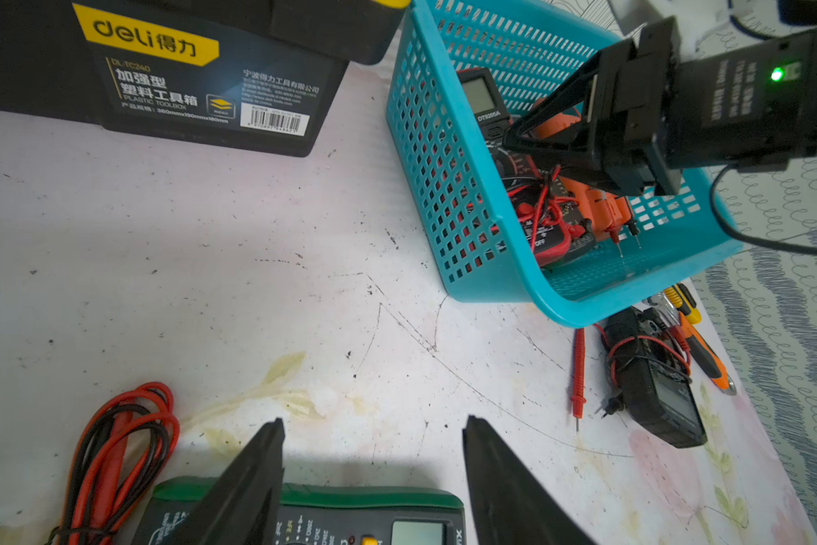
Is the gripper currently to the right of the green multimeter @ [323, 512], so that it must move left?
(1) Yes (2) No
(1) Yes

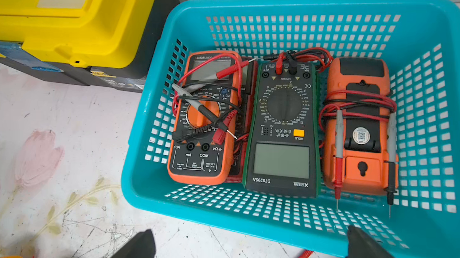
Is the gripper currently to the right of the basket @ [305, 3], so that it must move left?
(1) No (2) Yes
(1) No

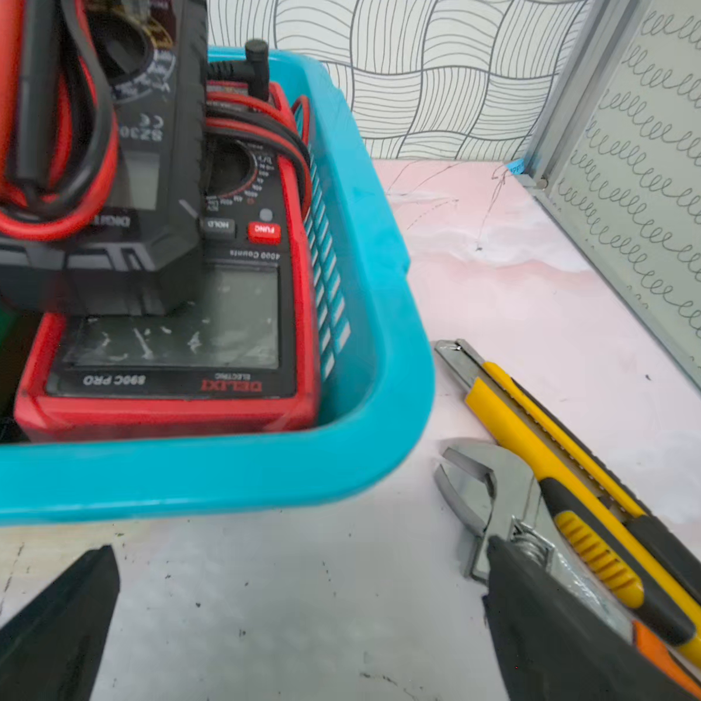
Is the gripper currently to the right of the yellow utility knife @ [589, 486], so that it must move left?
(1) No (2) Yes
(1) No

